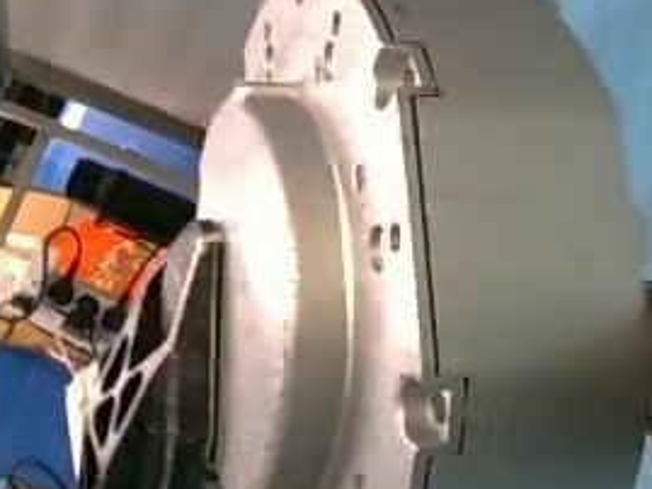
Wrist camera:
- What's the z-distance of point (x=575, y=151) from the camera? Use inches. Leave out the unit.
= 3.9
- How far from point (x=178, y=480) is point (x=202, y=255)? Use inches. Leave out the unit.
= 1.4
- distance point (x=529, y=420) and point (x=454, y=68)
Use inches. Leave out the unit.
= 1.4
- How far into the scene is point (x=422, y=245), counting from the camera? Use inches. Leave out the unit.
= 3.6
